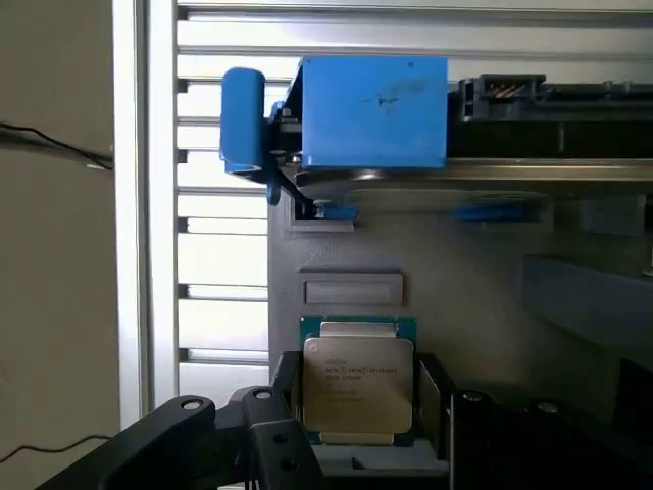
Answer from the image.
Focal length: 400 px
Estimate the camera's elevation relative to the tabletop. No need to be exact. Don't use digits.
Two hundred twenty-six millimetres.
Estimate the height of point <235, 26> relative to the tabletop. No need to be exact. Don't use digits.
Zero millimetres.
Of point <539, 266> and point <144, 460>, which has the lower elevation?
Point <539, 266>.
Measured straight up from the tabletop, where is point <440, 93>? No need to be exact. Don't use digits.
One hundred fifty-five millimetres.
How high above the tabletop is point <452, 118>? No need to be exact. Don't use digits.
One hundred forty-eight millimetres.
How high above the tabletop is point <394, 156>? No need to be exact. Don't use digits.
One hundred fifty-six millimetres.
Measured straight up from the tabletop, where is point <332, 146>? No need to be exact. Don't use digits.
One hundred fifty-six millimetres.
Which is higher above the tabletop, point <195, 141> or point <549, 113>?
Point <549, 113>.
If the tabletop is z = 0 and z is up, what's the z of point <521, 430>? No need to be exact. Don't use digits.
One hundred thirty-two millimetres.
